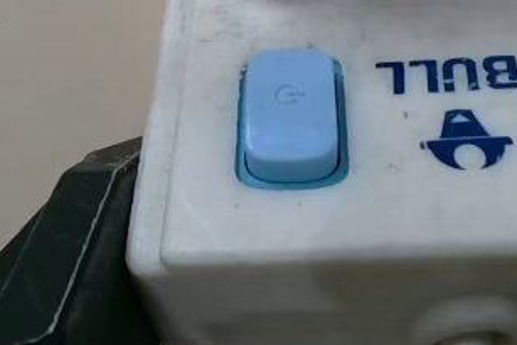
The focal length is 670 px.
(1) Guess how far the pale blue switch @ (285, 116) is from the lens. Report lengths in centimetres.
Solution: ~7.5 centimetres
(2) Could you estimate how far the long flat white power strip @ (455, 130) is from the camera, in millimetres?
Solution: ~78 millimetres
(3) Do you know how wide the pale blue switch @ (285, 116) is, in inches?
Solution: ~0.5 inches
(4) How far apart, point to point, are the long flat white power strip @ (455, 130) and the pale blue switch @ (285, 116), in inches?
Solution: ~0.8 inches
